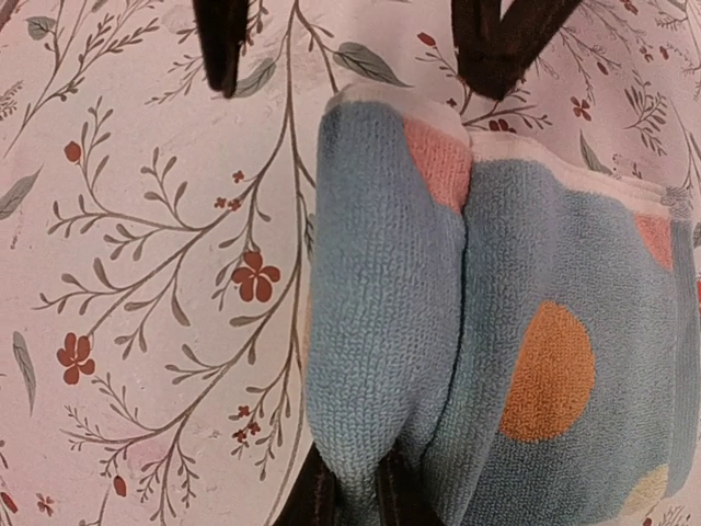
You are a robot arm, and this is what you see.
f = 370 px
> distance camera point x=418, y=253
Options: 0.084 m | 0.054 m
0.084 m
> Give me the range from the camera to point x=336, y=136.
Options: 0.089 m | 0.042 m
0.089 m
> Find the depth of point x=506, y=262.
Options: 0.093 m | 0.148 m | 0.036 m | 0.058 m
0.093 m
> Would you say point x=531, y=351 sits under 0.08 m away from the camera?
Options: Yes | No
No
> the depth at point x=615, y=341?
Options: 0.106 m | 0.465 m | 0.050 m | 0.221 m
0.106 m
